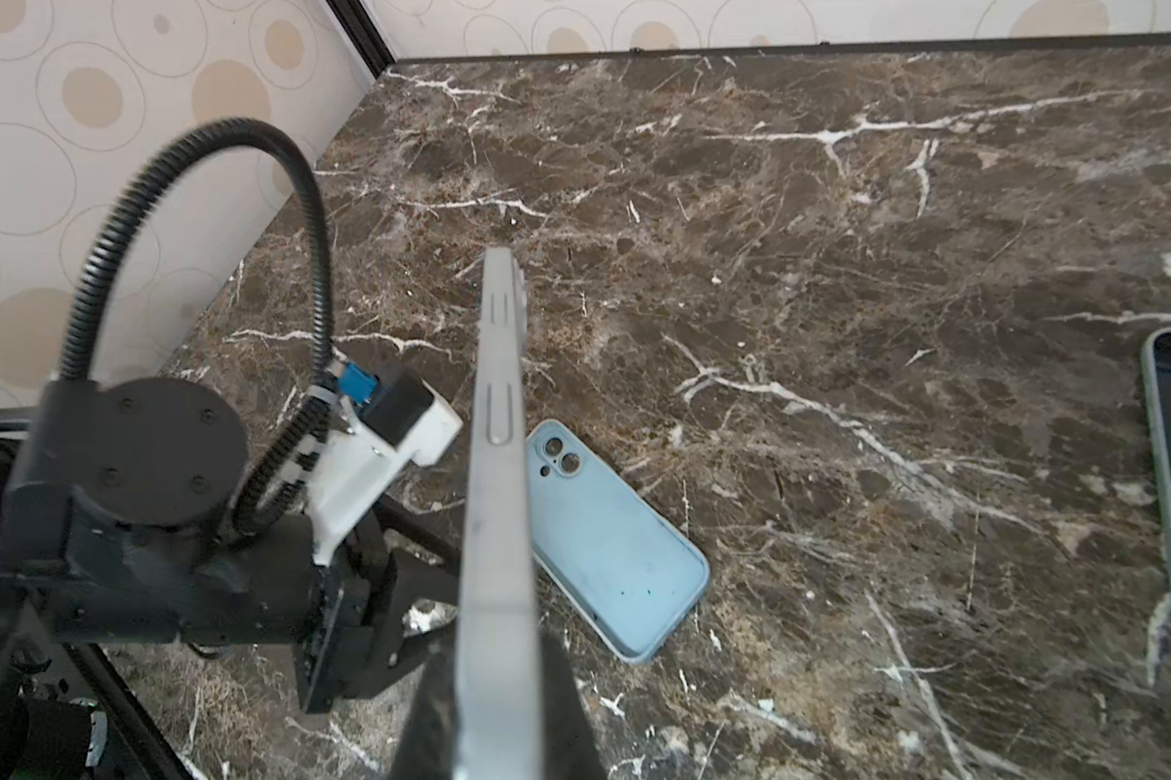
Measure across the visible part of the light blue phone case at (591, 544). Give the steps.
Actual size: about 7.4 cm
Edge pixels: (556, 582), (637, 495)
Apparent size = sqrt((637 - 556)^2 + (582 - 495)^2) = 119 px
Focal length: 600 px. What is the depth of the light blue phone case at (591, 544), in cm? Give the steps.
Depth = focal length * actual size / apparent size = 600 * 7.4 / 119 = 37.3 cm
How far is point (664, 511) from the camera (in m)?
0.383
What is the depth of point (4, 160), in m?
0.604
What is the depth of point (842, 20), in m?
0.545
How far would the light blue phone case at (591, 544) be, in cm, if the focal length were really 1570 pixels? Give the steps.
Depth = focal length * actual size / apparent size = 1570 * 7.4 / 119 = 97.6 cm
